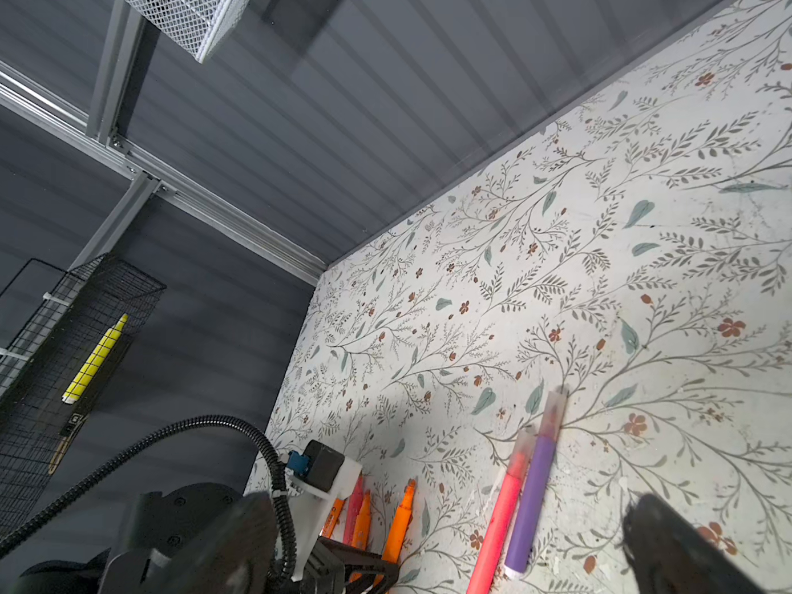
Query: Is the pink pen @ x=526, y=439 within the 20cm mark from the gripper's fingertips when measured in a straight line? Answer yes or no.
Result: No
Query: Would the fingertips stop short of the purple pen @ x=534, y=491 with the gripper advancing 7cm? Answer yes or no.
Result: Yes
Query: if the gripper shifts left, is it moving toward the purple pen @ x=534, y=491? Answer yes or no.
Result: No
